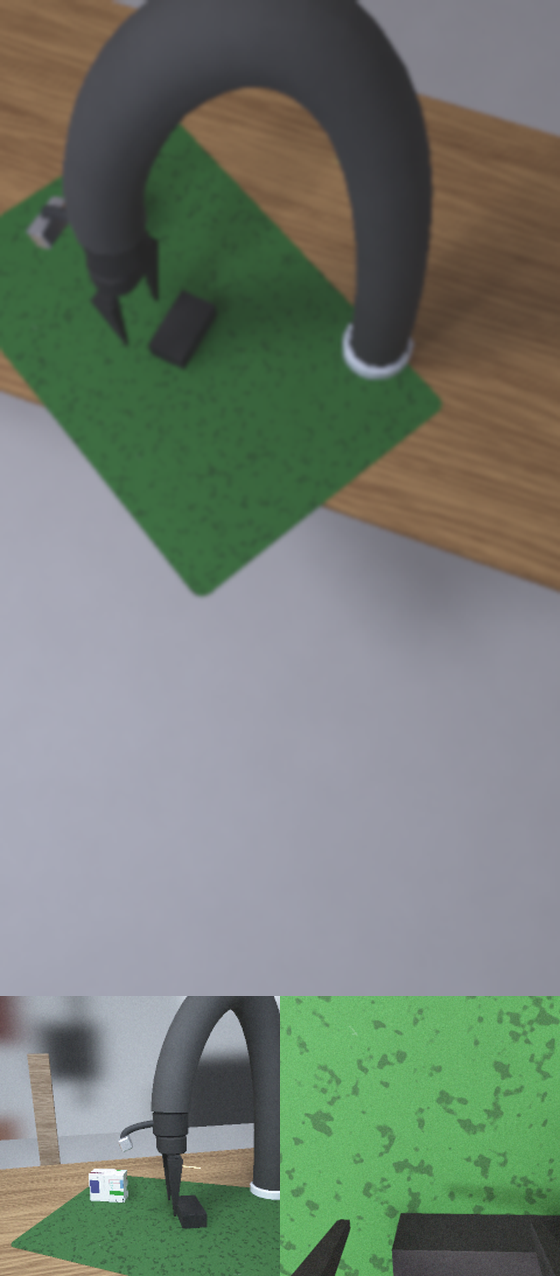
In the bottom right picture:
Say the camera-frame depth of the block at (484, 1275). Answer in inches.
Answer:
6.6
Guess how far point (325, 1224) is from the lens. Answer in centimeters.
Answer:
20.2
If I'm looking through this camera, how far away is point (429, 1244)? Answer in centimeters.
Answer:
17.1
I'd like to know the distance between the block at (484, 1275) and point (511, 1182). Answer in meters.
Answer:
0.045
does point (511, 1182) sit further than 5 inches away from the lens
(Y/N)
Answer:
Y
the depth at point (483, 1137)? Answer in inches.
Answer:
7.1
